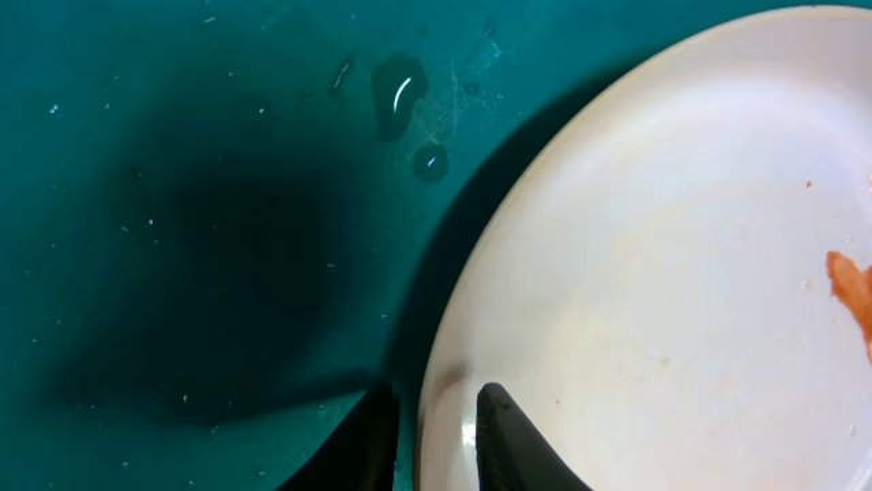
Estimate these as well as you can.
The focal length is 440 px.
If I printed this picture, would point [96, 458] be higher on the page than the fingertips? no
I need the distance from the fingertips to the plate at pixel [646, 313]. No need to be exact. 2 in
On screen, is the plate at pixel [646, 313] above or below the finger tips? above
